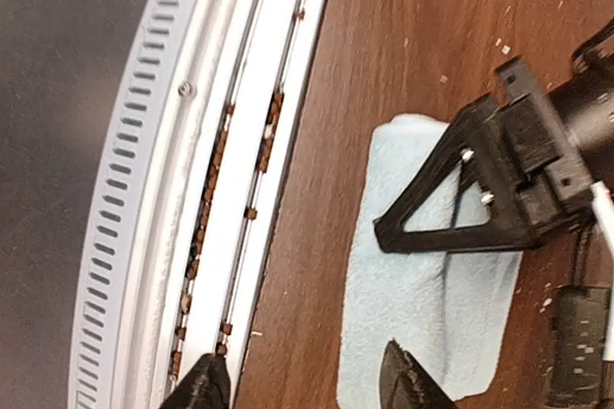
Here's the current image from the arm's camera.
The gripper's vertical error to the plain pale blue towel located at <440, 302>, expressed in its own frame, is 3 inches down.
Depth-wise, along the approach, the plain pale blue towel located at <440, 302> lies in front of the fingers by 4 inches.
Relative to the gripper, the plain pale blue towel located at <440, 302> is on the right.
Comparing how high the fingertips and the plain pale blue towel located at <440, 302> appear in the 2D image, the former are lower.
